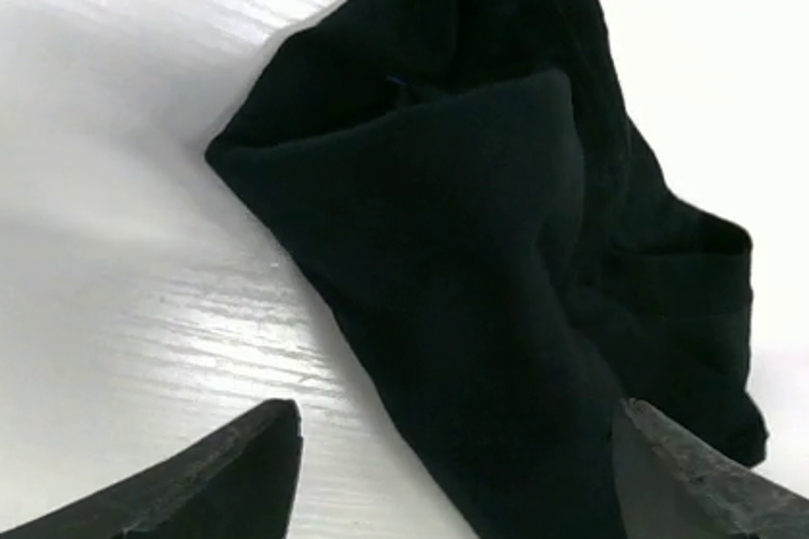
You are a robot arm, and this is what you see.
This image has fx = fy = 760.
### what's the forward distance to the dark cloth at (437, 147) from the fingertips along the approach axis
~8 centimetres

